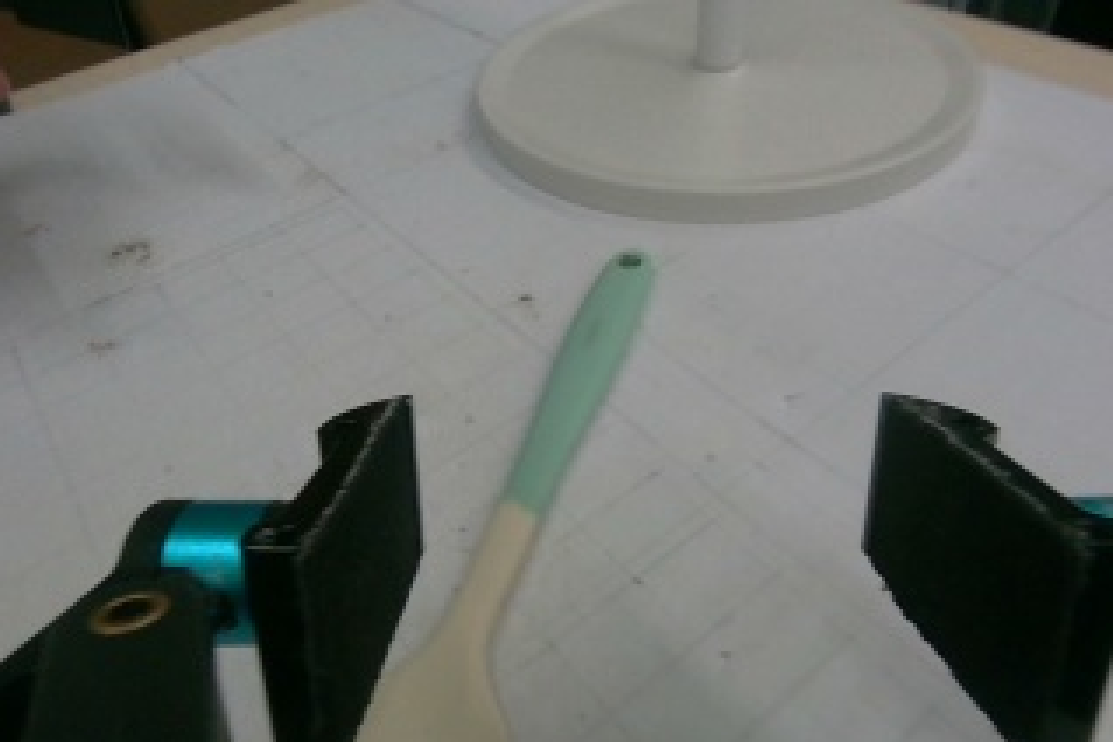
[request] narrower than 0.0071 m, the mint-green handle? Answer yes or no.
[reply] No
